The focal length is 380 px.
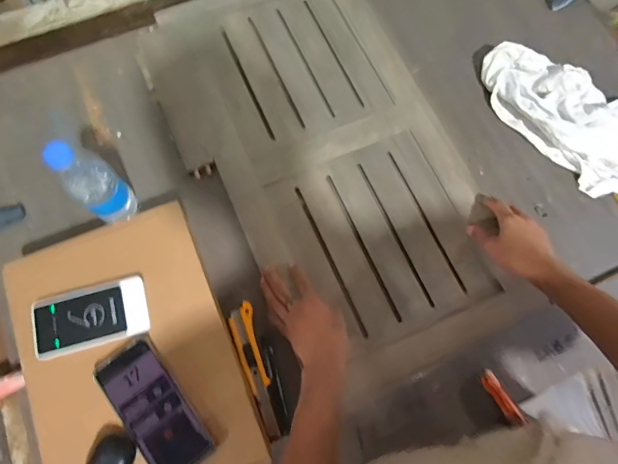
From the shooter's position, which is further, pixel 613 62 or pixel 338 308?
pixel 613 62

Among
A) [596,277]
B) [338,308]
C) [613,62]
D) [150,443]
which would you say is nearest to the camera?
[150,443]

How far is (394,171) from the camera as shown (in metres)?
0.667

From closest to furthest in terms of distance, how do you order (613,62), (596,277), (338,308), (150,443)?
(150,443) < (338,308) < (596,277) < (613,62)

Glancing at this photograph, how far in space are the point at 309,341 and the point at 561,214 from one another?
49.3 centimetres

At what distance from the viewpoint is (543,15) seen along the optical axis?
2.570ft

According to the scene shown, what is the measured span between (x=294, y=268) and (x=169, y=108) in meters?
0.358

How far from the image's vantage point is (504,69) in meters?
0.693

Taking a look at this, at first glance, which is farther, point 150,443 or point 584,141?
point 584,141

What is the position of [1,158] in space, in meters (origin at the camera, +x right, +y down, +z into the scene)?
(-0.524, -0.124, 0.584)

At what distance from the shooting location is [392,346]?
592 millimetres

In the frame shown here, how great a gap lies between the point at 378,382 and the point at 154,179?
47.5 centimetres

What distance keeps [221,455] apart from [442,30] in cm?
85.6

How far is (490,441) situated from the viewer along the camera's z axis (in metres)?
0.489

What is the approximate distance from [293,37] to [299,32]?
17 mm

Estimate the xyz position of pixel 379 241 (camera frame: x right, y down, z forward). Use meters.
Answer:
(0.109, 0.015, 0.632)

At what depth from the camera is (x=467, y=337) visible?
610 millimetres

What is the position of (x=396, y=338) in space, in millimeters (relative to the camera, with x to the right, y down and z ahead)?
(126, 159, 596)

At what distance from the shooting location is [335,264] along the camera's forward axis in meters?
0.613

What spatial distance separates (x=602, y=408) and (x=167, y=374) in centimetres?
109.7

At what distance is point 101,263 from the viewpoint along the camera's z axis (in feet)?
1.588

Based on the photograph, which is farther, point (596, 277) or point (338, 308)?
point (596, 277)

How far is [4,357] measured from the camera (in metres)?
0.533
